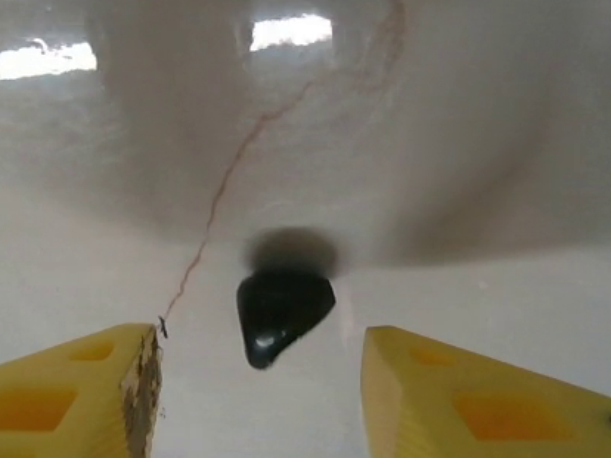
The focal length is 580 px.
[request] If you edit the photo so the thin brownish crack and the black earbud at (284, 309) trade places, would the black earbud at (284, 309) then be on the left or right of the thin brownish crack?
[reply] Right.
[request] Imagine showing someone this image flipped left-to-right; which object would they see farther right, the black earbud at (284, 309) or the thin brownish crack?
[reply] The black earbud.
